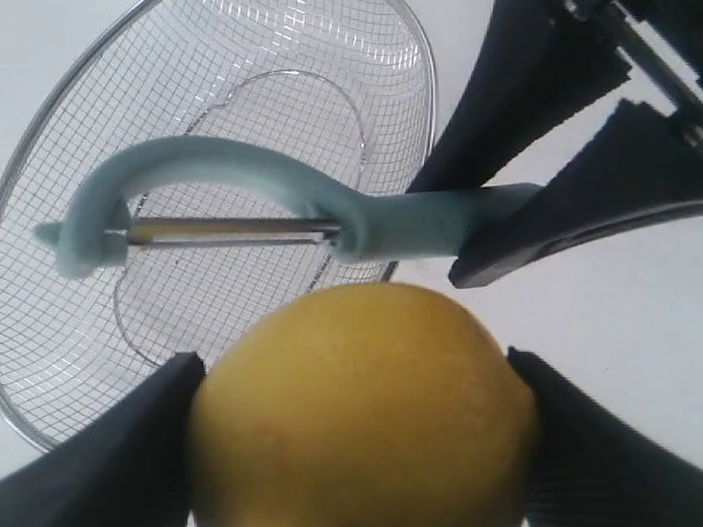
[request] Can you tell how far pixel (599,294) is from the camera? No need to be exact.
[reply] 0.33 meters
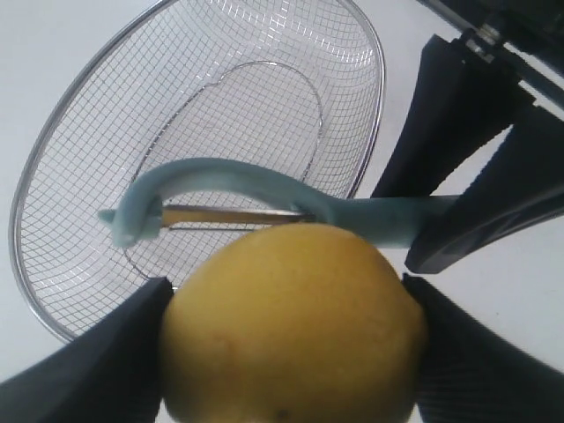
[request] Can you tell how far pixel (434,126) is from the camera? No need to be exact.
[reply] 0.16 meters
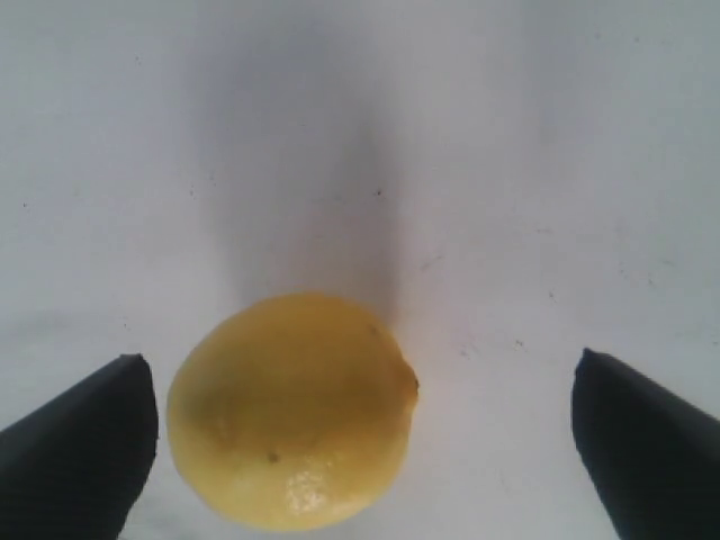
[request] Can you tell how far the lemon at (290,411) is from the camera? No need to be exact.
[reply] 0.12 meters
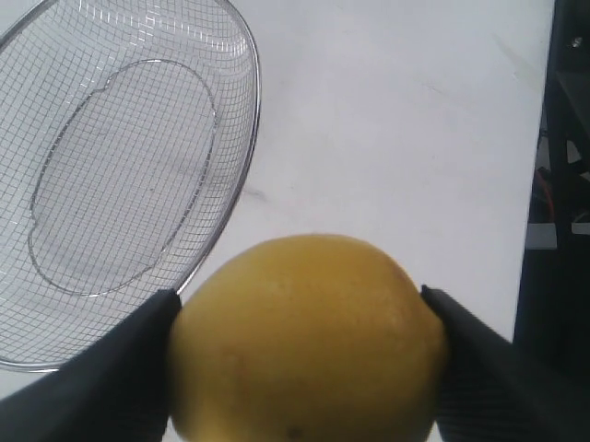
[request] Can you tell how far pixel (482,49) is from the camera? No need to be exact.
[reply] 0.42 meters
